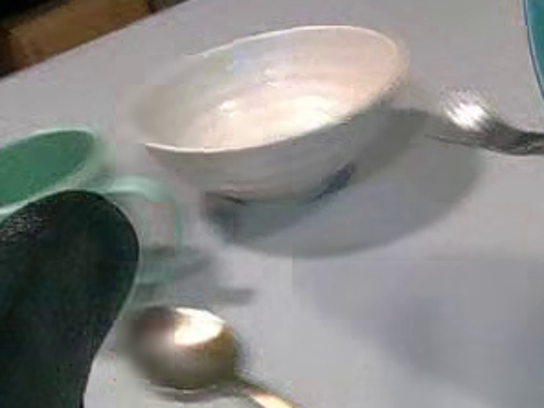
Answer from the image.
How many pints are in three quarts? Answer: 6 pints
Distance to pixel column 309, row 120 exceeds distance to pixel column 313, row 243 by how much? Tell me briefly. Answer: That's about 69 mm.
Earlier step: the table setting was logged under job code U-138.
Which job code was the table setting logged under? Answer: U-138
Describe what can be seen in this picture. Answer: A pale bowl, a green mug, a spoon and a shiny metal utensil are on a light grey table, with a dark gripper finger at the lower left.
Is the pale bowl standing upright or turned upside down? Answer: The bowl is standing upright.
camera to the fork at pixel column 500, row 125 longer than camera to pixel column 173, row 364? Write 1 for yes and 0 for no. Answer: 1
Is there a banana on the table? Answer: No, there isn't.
